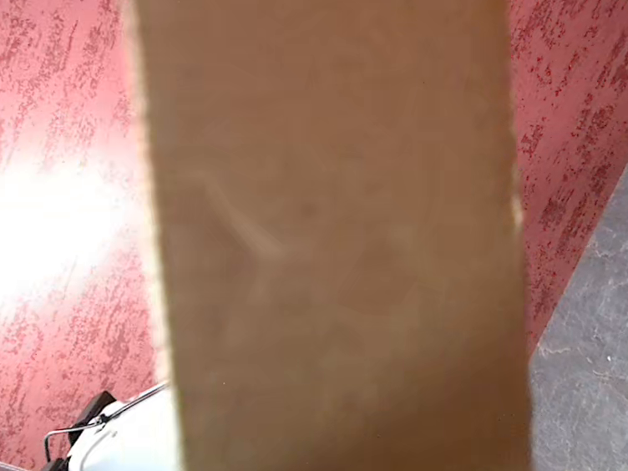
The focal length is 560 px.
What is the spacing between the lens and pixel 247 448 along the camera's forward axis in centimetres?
7.1

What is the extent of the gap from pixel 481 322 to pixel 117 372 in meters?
0.83

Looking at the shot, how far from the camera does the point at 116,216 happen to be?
0.79 m

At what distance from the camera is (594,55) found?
0.67 meters

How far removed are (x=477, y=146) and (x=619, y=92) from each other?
755 mm

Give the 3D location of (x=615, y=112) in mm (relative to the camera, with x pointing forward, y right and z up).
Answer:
(690, 412, 157)

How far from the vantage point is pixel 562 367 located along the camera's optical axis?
642mm

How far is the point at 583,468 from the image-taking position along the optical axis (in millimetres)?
544

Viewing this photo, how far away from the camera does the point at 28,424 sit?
0.87 m

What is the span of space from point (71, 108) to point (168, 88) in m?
0.75

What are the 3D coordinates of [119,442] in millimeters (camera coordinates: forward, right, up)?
(441, -121, -127)

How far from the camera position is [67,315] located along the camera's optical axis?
0.82m

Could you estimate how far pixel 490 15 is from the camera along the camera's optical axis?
2.37 inches

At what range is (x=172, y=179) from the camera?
0.07 metres

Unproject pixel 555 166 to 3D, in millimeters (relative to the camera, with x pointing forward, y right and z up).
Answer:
(720, 332, 88)
